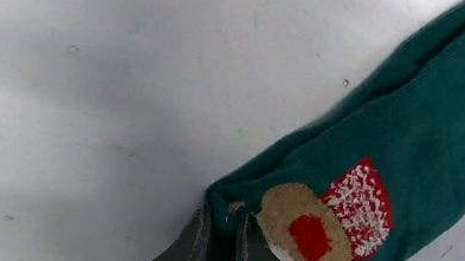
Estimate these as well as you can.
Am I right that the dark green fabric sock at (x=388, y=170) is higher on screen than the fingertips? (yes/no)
Yes.

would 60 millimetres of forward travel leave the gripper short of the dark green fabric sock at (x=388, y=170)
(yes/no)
No

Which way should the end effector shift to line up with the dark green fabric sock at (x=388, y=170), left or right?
It's right for the dark green fabric sock at (x=388, y=170).

